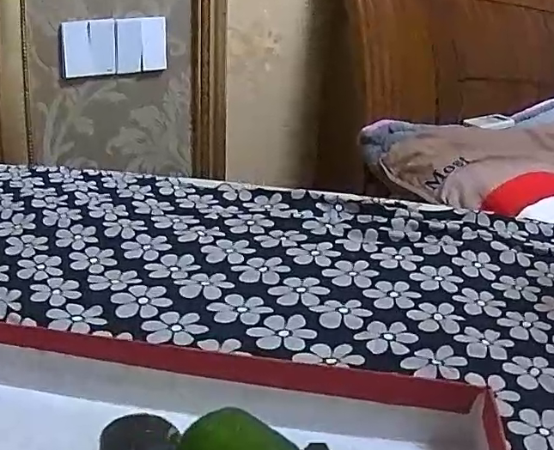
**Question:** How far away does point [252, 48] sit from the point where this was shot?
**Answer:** approximately 116.4 centimetres

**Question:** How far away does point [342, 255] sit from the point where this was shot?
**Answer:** approximately 47.3 centimetres

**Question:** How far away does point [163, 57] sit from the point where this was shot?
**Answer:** approximately 103.6 centimetres

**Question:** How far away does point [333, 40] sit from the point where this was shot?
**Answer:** approximately 123.1 centimetres

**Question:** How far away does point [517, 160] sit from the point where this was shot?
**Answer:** approximately 105.2 centimetres

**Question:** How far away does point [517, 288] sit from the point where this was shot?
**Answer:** approximately 44.5 centimetres

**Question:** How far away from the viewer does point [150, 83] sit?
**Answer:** approximately 104.5 centimetres

